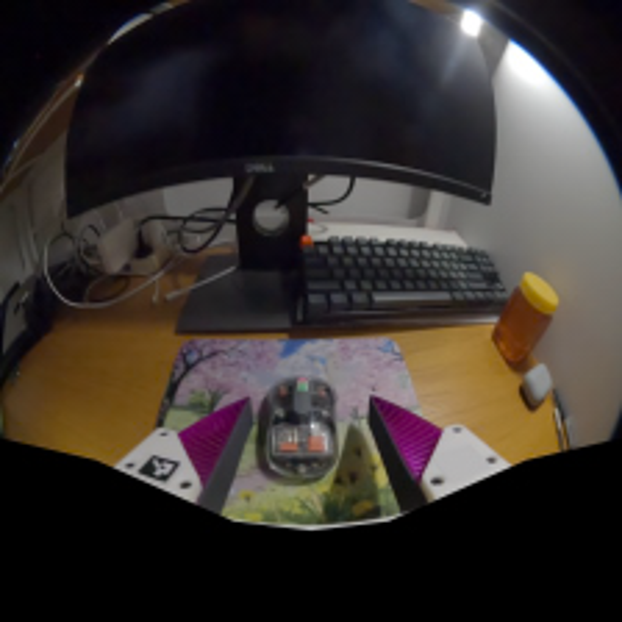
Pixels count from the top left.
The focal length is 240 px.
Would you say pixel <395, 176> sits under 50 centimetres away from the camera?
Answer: Yes
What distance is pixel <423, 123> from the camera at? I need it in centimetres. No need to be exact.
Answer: 17
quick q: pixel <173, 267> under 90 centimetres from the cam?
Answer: Yes
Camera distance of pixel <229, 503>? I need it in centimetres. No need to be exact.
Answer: 14
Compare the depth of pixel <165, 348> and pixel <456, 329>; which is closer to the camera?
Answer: pixel <165, 348>
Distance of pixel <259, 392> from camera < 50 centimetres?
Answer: Yes
